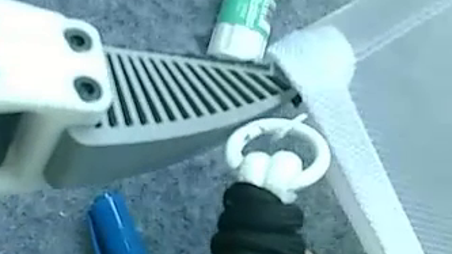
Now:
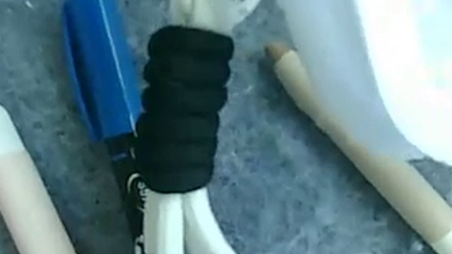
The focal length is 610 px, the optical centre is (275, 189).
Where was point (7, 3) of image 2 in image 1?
[46, 215]
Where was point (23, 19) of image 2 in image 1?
[59, 225]
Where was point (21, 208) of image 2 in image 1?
out of view
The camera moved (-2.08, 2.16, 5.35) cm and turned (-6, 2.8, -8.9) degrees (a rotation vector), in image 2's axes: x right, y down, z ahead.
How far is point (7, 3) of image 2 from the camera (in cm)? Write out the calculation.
Same point in image 1: (46, 215)
Lens distortion: small
With the camera's turn undone = (46, 215) rotated by (6, -2.8, 8.9) degrees = (14, 112)
Disparity in y = 112 - 3 = 109 px
Pixels from centre = 112 - 189 = -77 px
Depth = (focal length × move down - pixels from centre × move ahead) / disparity = (610 × 2.16 - (-77) × 5.35) / 109 = (1317.6 - (-411.95)) / 109 = 1729.55 / 109 = 15.9 cm
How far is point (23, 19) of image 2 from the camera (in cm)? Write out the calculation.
Same point in image 1: (59, 225)
Lens distortion: small
With the camera's turn undone = (59, 225) rotated by (6, -2.8, 8.9) degrees = (26, 124)
Disparity in y = 124 - 19 = 105 px
Pixels from centre = 124 - 189 = -65 px
Depth = (focal length × move down - pixels from centre × move ahead) / disparity = (610 × 2.16 - (-65) × 5.35) / 105 = (1317.6 - (-347.75)) / 105 = 1665.35 / 105 = 15.9 cm
